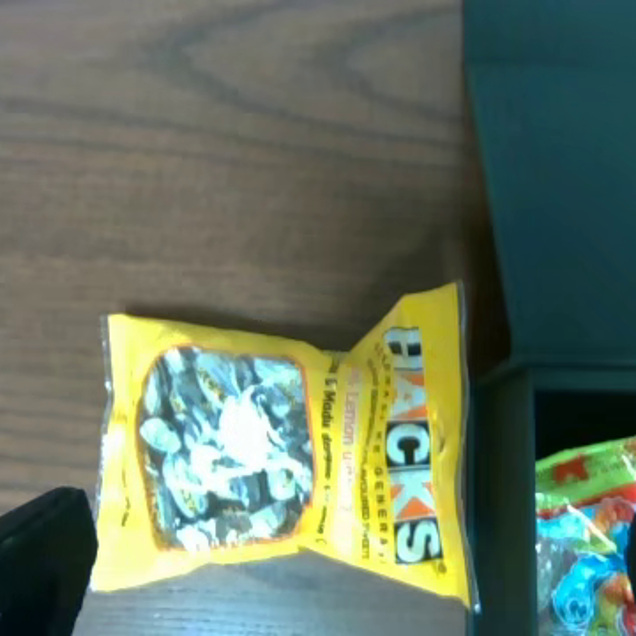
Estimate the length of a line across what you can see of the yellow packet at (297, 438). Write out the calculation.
Physical span: about 14.6 cm
Opposite edges: (106, 429), (461, 446)
Span in pixels = sqrt((461 - 106)^2 + (446 - 429)^2) = 355 px
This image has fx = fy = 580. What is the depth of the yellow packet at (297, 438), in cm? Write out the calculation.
Distance from the camera = focal length * physical span / span in pixels = 580 * 14.6 / 355 = 23.9 cm
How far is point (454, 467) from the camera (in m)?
0.213
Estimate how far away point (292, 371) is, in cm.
22.6
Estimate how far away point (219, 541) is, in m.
0.221
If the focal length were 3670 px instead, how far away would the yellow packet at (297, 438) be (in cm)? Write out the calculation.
Distance from the camera = focal length * physical span / span in pixels = 3670 * 14.6 / 355 = 150.9 cm
